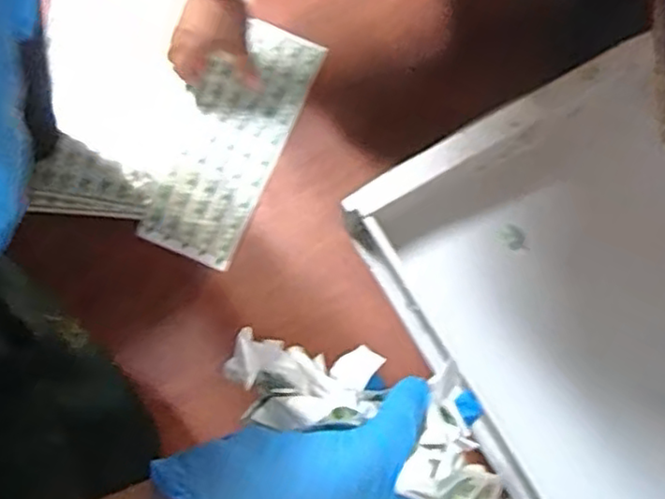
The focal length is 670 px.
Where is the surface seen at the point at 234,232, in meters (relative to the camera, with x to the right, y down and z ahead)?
(-0.106, -0.017, 0.731)

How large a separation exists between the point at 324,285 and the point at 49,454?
1.058 ft

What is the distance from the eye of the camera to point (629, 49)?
488 millimetres

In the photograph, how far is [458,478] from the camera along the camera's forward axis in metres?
0.30

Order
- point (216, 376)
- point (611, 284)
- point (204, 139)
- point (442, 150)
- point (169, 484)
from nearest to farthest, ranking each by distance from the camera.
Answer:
point (169, 484), point (442, 150), point (611, 284), point (216, 376), point (204, 139)

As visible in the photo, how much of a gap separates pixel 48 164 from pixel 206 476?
538 millimetres

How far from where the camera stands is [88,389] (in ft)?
1.76

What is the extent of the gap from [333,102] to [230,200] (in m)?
0.16

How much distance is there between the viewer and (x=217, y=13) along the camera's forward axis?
2.195 feet

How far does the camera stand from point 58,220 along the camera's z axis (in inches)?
28.83

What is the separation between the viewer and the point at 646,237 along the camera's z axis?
514 mm

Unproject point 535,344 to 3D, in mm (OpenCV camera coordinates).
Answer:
(159, 76, 521)

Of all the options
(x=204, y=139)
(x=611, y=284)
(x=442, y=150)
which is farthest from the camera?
(x=204, y=139)

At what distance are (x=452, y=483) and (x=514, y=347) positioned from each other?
246mm

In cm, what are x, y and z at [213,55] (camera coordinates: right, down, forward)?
(-13.4, -21.5, 77.2)

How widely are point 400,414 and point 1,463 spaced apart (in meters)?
0.31

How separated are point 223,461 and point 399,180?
0.23m

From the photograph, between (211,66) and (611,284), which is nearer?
(611,284)

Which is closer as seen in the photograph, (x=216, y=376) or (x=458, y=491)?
(x=458, y=491)

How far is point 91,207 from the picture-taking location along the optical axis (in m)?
0.73

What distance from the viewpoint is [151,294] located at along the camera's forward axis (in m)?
0.71

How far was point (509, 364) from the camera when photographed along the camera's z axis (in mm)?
521

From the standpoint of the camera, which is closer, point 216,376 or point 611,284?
point 611,284
